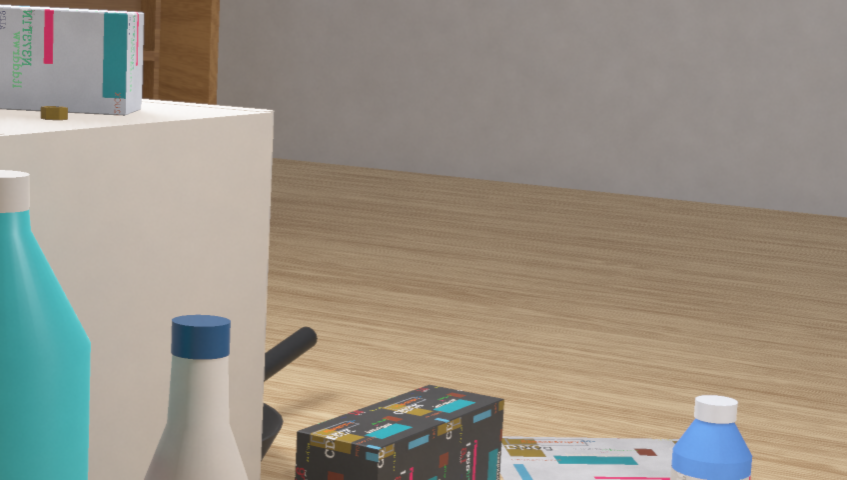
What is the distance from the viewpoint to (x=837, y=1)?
10.745 feet

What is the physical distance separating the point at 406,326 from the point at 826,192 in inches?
63.37

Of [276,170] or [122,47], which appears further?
[276,170]

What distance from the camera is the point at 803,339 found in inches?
79.83

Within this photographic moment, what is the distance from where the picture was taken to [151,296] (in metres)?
0.92

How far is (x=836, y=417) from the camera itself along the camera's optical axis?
5.374 ft

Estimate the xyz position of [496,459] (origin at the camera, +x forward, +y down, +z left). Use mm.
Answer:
(1226, 168, -56)

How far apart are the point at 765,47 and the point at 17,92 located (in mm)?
2617

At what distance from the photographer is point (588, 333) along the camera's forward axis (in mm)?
1996

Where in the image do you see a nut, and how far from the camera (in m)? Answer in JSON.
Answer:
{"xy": [54, 113], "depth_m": 0.880}

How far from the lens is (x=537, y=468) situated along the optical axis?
1.40 meters

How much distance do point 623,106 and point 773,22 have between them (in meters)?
0.37

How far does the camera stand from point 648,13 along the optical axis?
3.45 m

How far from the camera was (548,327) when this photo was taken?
2.02 metres

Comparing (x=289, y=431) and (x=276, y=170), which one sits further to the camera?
(x=276, y=170)

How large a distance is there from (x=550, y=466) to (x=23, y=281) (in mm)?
771

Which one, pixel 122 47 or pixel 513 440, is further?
pixel 513 440

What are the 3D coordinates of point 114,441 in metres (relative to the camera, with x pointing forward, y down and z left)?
(0.898, 0.113, 0.173)
